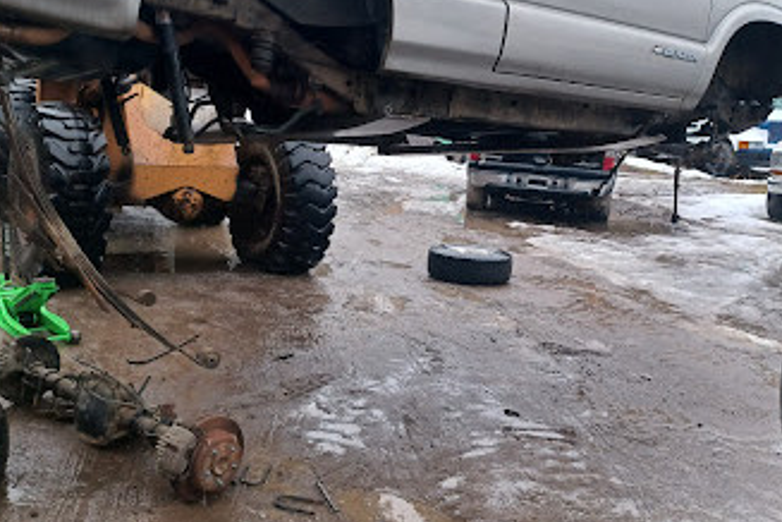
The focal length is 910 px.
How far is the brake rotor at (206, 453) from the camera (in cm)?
307.4
